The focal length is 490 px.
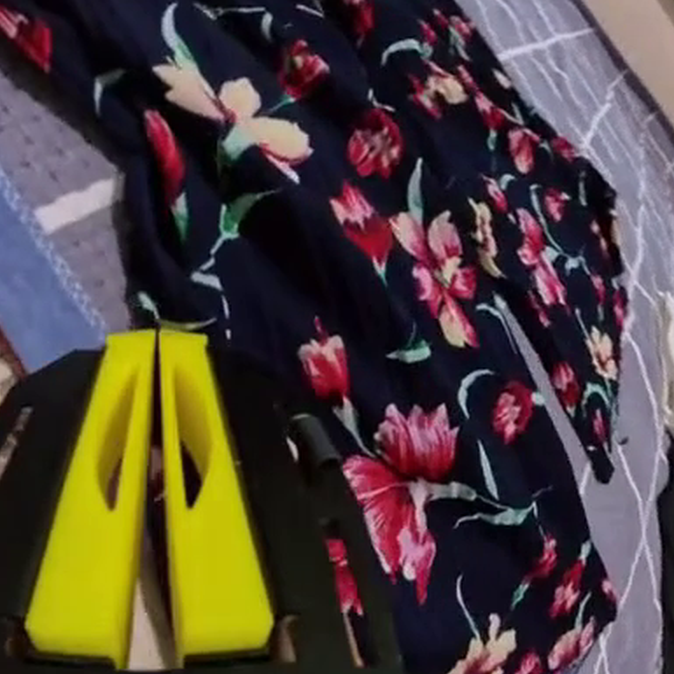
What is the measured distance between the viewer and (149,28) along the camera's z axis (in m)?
0.208

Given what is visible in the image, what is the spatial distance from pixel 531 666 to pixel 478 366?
0.865 ft

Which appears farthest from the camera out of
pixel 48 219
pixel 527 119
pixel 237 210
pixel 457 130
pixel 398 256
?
pixel 527 119

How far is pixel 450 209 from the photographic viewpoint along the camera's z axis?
0.393m

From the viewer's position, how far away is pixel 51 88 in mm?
192

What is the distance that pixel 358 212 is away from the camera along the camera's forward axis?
286 millimetres

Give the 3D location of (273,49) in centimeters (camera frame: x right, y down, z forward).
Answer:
(-2.9, -17.8, 27.6)

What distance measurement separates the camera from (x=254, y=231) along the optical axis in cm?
25.0

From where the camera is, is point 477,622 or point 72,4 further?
point 477,622

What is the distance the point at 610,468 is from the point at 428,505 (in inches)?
13.40

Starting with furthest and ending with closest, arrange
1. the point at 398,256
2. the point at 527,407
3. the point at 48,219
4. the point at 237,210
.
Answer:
the point at 527,407 → the point at 398,256 → the point at 237,210 → the point at 48,219

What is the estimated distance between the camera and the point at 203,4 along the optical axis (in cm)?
25.6

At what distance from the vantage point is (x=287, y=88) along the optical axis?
0.285 m

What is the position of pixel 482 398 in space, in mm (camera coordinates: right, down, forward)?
(102, 41, 342)

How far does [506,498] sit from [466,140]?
12.61 inches

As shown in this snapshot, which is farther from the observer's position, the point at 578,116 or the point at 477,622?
the point at 578,116

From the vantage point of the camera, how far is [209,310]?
0.220 m

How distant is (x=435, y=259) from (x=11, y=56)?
300mm

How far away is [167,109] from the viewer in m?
0.217

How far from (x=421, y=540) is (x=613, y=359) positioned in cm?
45.6

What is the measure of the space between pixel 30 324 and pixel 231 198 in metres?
0.121

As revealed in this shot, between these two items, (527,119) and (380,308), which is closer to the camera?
(380,308)

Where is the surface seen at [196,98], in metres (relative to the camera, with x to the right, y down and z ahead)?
(-0.063, -0.119, 0.221)
